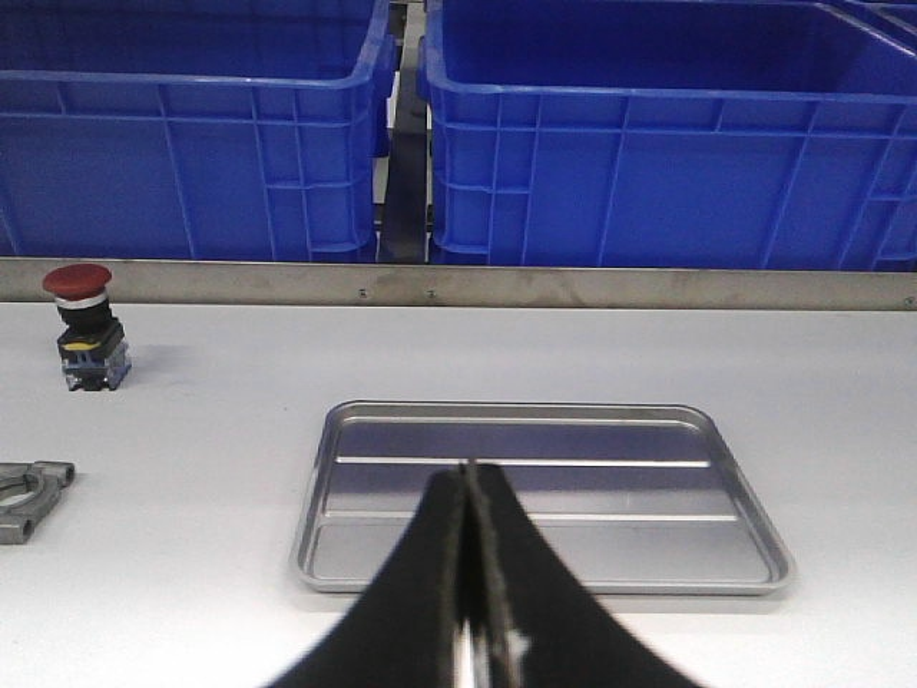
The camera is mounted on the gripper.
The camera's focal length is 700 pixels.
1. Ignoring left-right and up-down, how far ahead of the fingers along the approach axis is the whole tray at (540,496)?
22.8 cm
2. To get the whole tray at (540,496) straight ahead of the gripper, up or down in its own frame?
Down
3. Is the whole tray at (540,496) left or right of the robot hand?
Right
